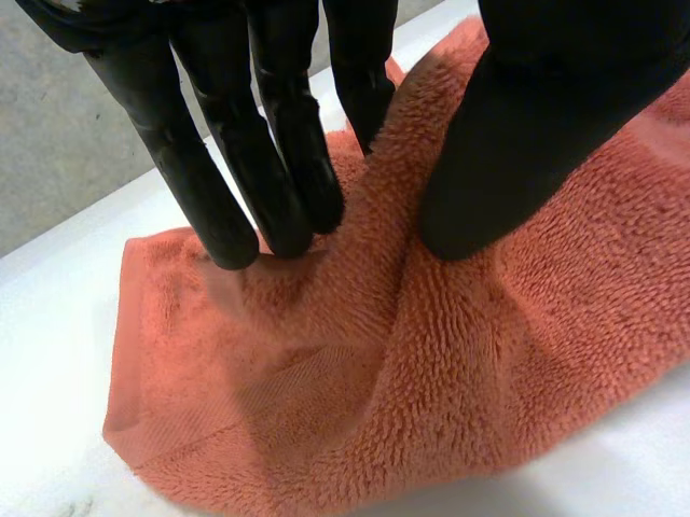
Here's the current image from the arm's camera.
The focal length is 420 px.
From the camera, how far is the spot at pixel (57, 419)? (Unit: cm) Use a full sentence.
Looking through the camera, the spot at pixel (57, 419) is about 24.9 centimeters away.
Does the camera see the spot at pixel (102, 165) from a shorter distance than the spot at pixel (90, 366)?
no
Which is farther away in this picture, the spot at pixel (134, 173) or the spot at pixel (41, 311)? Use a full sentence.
Ranking the spot at pixel (134, 173) and the spot at pixel (41, 311) by depth, the farther comes out as the spot at pixel (134, 173).
